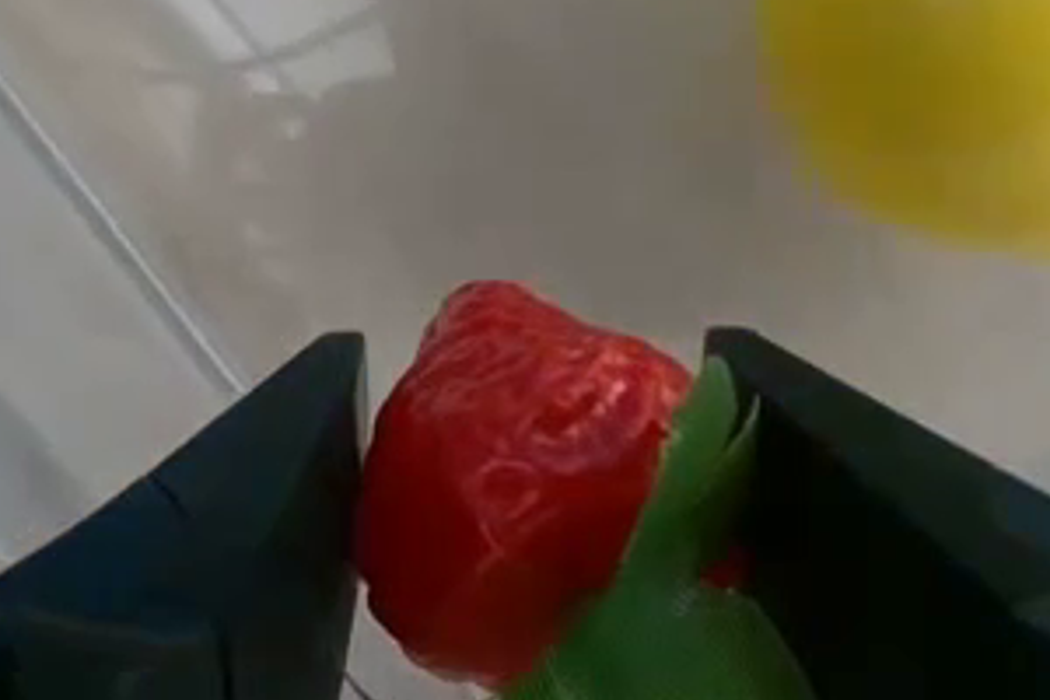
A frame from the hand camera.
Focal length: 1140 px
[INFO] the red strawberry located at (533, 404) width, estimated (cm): 2.1
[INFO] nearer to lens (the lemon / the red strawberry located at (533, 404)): red strawberry
